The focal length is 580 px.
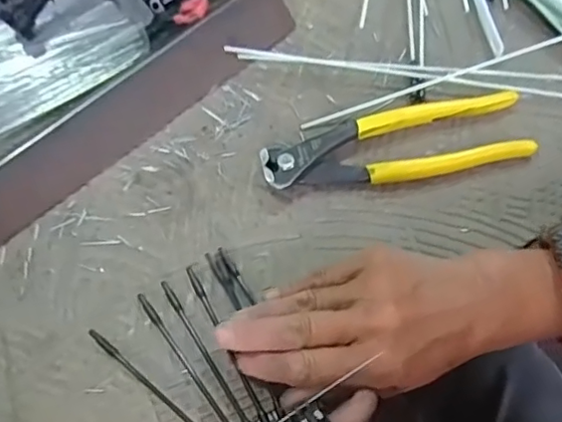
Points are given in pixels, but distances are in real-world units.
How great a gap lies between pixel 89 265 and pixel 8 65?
0.493 ft

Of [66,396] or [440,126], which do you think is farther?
[440,126]

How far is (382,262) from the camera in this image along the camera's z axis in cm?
28.1

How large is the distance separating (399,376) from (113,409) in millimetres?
155

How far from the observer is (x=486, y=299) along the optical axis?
283 millimetres

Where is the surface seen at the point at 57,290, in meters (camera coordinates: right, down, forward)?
(-0.125, 0.047, 0.339)

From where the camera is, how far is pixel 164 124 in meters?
0.38

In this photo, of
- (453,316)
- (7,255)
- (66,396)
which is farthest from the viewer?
(7,255)

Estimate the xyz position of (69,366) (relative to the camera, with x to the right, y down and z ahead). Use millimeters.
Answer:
(-115, 86, 320)

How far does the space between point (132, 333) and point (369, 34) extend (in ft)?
0.81

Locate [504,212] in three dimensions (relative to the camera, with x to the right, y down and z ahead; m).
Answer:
(0.136, 0.002, 0.346)

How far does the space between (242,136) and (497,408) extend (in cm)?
31.4

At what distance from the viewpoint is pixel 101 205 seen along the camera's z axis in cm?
35.9

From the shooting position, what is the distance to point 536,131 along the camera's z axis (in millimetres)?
370

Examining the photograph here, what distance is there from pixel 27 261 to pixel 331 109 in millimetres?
204

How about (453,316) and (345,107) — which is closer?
(453,316)

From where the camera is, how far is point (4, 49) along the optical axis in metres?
0.41

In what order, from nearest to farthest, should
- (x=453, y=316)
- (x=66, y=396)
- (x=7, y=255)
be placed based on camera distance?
1. (x=453, y=316)
2. (x=66, y=396)
3. (x=7, y=255)

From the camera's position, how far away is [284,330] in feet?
0.92

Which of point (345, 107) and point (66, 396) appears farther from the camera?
point (345, 107)

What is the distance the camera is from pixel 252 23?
395mm

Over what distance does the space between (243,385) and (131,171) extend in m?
0.15

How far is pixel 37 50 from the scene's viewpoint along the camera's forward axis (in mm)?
408
